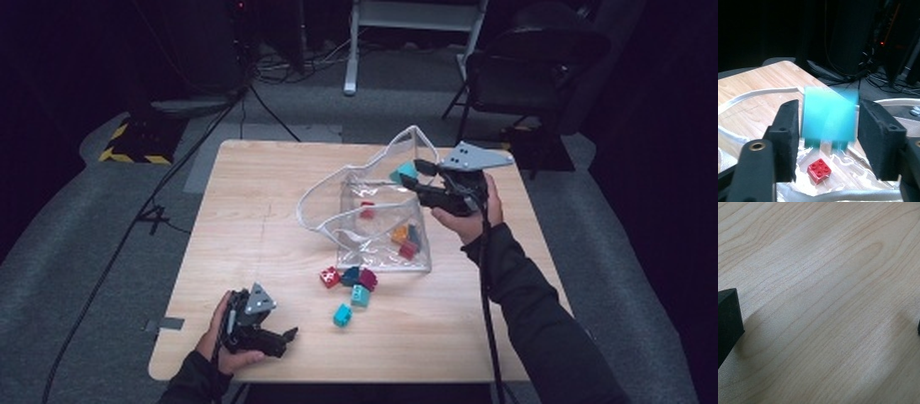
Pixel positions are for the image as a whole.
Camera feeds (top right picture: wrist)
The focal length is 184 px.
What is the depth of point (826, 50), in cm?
171.3
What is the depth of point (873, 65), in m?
2.008
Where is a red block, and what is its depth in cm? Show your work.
Pixel: (819, 169)
Opposite edges: (809, 177), (828, 165)
Size in pixels = √((828 - 809)² + (177 - 165)²) = 22 px
True size ≈ 3.9 cm
Distance = focal length × true size / size in pixels = 184 × 3.9 / 22 = 32.6 cm
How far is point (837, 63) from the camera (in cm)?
174.5
